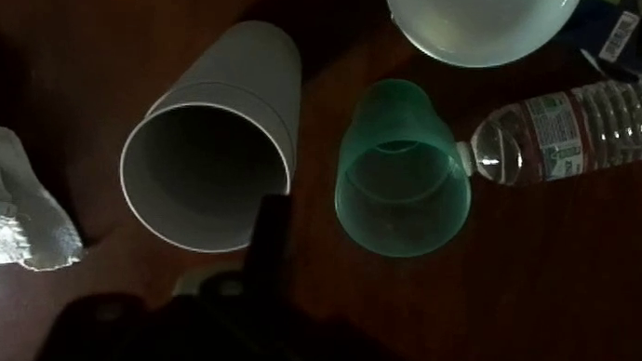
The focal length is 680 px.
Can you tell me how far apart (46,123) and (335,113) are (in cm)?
23.8

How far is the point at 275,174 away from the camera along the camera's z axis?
16.41 inches

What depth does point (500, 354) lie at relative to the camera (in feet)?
2.196

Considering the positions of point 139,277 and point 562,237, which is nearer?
point 562,237

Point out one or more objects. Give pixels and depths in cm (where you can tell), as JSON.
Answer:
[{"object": "cup", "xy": [401, 194]}, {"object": "tall white container", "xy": [209, 176], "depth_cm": 44.0}]

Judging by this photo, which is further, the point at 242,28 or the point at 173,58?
the point at 173,58

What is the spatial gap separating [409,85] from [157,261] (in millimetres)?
283

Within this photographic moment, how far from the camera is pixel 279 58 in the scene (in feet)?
1.505

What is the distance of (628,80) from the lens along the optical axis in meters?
0.483

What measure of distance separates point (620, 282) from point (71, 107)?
1.665 feet

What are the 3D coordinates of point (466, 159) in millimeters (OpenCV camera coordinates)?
(114, -17, 530)

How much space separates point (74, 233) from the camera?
24.27 inches

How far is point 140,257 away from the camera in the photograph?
63.3 cm

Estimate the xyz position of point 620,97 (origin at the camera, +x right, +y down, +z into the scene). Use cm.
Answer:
(21.9, -6.1, 48.8)

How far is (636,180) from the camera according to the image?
57.2 centimetres

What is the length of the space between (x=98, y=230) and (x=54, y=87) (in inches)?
5.35

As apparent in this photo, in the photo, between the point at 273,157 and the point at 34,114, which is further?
the point at 34,114

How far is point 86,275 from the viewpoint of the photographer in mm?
645
